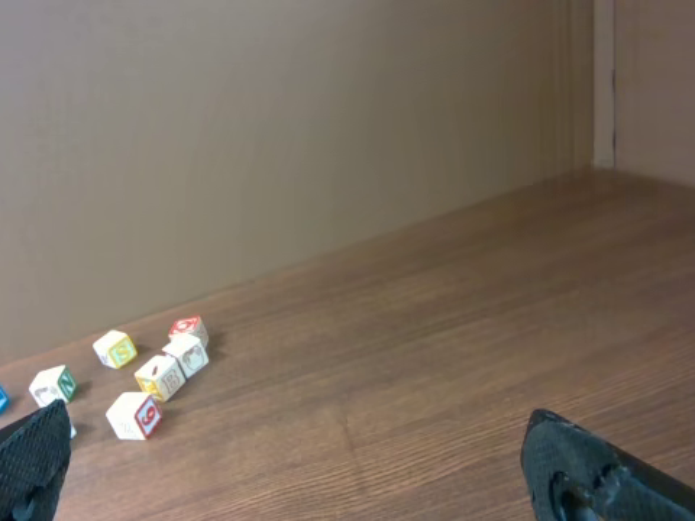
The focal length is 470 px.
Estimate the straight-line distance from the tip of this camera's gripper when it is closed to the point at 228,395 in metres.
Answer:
0.35

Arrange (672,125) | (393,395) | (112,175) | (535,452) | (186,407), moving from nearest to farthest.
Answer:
(535,452)
(393,395)
(186,407)
(112,175)
(672,125)

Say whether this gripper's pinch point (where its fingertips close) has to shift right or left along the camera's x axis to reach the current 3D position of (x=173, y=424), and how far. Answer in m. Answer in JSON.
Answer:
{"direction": "left", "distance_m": 0.143}

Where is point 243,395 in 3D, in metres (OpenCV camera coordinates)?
(-0.093, 0.121, 0.414)

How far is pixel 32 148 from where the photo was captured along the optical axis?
501 millimetres

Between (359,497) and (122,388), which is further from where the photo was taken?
(122,388)

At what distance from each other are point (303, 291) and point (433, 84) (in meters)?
0.31

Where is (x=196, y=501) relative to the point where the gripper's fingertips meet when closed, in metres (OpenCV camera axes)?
(-0.096, 0.136, 0.227)

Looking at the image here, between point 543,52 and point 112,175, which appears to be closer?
point 112,175

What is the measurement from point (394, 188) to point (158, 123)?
316 mm

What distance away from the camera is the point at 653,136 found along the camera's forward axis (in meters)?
0.63

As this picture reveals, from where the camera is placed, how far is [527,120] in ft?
2.21

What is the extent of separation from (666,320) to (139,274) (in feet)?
1.83

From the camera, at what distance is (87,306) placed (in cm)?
58.5

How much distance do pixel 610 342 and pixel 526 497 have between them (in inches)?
6.24

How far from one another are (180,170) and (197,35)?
15.5cm

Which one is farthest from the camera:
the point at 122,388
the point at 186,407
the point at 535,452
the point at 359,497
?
the point at 122,388

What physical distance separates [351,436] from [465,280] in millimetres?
230

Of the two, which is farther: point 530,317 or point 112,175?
point 112,175

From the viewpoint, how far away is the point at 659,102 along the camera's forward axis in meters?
0.61

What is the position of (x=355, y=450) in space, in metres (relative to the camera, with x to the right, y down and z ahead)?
(0.005, 0.135, 0.334)

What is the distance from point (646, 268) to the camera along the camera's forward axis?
1.505 feet

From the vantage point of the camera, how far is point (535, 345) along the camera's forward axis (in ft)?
1.30

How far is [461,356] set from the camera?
1.314ft

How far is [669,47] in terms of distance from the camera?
57.6 centimetres

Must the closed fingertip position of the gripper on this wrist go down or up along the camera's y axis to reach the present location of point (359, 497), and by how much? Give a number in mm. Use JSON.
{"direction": "down", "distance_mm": 116}

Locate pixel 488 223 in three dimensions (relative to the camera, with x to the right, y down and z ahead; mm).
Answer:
(179, -47, 625)
